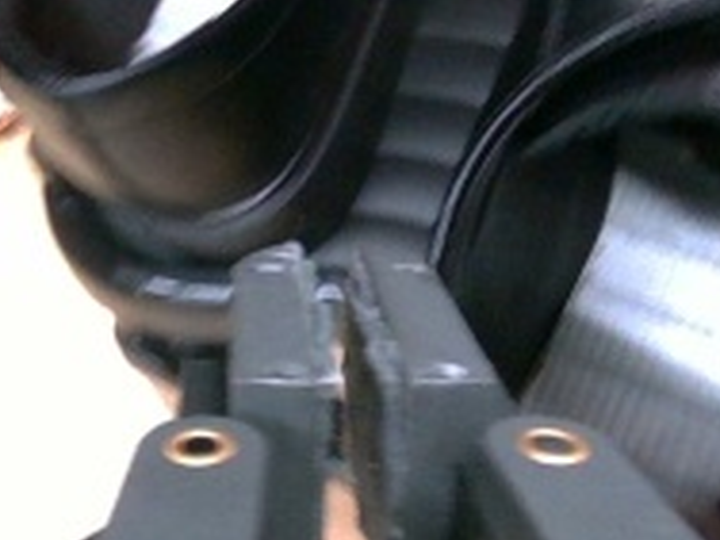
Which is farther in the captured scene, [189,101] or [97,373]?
[97,373]

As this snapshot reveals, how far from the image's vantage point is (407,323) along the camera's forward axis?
3.61 inches

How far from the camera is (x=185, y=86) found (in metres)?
0.168

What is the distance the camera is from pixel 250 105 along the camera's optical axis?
18.6 centimetres

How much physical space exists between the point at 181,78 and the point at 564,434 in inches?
4.65

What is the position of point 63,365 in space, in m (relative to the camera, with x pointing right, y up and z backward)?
(-0.128, -0.041, -0.346)

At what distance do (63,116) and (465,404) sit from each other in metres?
0.119

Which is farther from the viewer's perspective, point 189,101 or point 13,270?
point 13,270

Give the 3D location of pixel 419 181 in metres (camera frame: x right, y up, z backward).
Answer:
(0.016, 0.025, -0.240)

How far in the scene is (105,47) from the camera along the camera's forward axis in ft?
0.699

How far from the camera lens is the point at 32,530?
30.4 cm

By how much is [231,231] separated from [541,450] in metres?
0.152

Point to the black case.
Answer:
[599, 63]

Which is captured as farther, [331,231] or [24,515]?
[24,515]

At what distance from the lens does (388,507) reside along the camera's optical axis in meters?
0.083

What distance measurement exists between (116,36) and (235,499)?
18.3 cm

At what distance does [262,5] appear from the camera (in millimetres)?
169

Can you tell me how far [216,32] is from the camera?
0.539 feet
